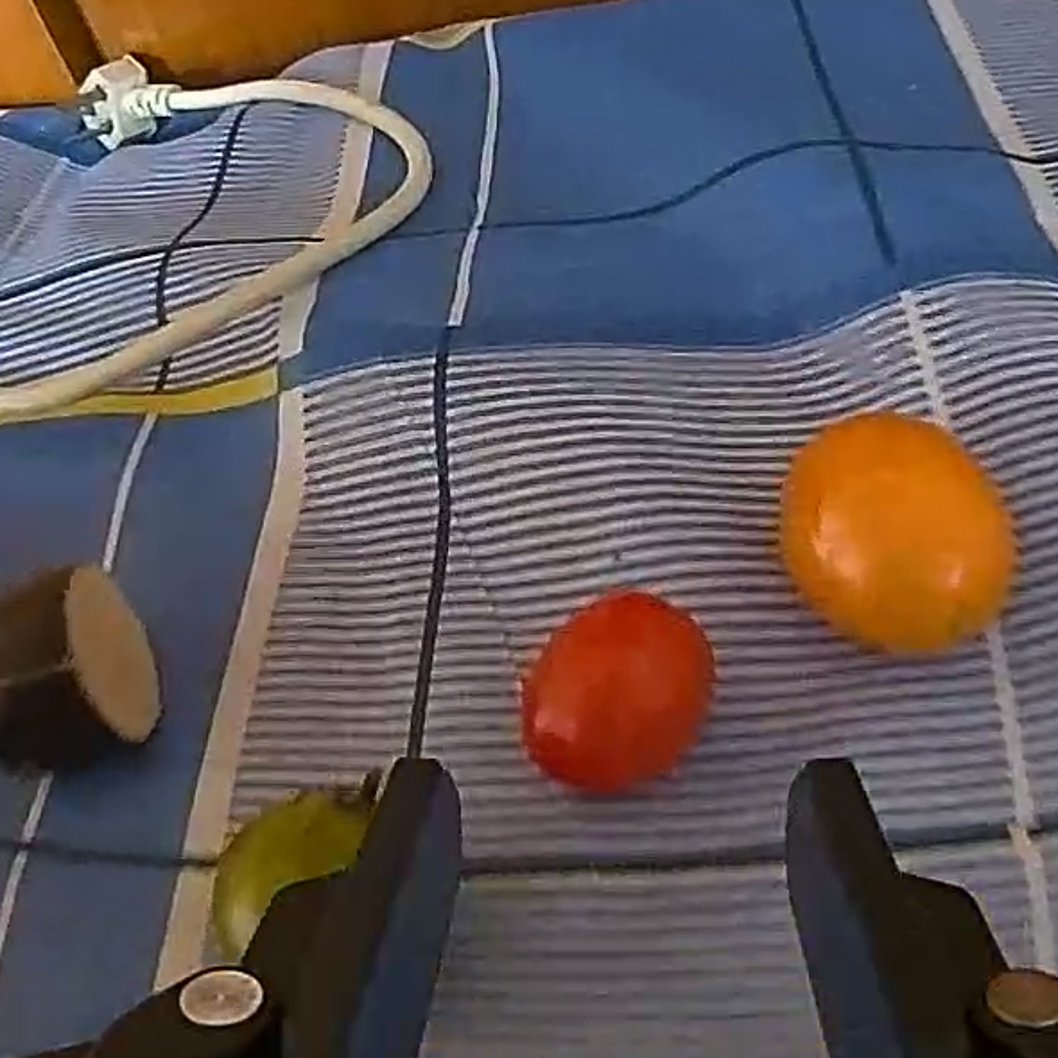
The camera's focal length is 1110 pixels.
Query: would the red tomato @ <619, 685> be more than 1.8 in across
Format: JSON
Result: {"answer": false}
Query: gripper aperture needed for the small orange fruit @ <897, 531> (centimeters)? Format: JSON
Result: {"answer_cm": 3}
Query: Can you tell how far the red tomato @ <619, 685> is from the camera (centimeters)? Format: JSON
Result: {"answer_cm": 15}
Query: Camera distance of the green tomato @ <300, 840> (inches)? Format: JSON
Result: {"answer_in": 5}
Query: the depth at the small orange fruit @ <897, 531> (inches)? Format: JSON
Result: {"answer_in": 6}
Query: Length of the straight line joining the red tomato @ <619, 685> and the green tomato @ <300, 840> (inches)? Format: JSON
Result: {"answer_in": 2}
